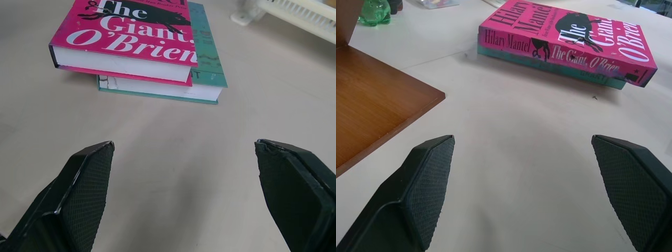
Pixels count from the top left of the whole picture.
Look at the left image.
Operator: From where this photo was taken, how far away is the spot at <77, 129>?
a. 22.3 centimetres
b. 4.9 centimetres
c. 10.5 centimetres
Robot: a.
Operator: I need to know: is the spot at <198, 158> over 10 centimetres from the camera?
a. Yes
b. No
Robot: a.
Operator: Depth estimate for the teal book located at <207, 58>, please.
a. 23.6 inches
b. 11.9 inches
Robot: b.
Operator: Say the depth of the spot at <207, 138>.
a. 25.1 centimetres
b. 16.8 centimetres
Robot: a.
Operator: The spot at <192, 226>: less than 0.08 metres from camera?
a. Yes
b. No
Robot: b.
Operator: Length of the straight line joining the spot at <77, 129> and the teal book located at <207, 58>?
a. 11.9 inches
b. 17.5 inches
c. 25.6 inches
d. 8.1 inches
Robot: d.
